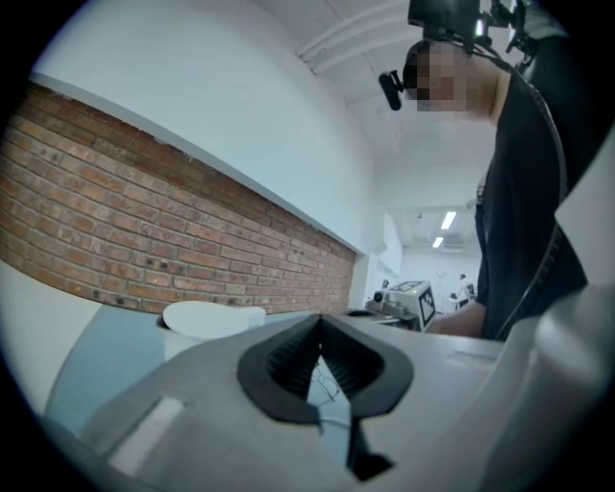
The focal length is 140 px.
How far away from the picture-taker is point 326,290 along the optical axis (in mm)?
1338

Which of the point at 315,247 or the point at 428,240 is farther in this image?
the point at 428,240

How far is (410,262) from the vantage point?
17.961ft

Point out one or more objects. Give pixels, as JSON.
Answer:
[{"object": "kettle", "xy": [204, 322]}]

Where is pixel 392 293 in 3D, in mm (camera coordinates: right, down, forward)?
(137, 85, 216)

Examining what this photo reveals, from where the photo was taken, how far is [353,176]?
4.624 ft

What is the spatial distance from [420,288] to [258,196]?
0.804 meters

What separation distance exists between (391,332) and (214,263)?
0.717 m

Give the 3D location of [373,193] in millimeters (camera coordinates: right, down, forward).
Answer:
(928, -727, 1979)

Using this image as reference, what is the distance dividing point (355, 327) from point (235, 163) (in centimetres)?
67.4

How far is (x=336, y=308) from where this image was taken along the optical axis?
5.022 ft

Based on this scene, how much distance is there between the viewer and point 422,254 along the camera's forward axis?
5.291 m

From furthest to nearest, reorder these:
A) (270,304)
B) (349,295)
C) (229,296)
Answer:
1. (349,295)
2. (270,304)
3. (229,296)

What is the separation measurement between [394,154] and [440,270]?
18.085 feet

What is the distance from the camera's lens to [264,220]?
803 mm

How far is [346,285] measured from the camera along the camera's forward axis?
66.56 inches

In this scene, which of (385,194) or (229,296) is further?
(385,194)

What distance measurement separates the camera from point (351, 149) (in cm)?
138.9
